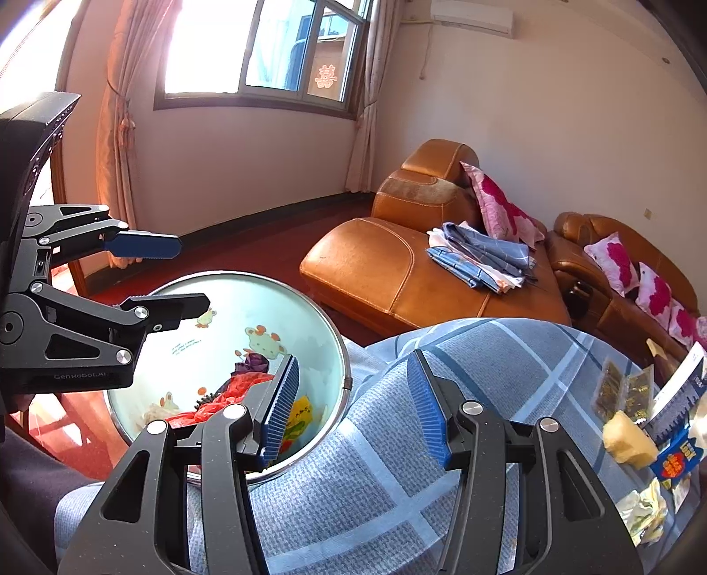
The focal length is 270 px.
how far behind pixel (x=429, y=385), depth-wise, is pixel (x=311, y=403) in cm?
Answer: 18.4
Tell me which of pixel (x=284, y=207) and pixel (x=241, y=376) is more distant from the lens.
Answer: pixel (x=284, y=207)
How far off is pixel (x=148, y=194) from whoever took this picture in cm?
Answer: 104.7
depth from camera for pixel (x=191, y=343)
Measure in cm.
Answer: 29.0
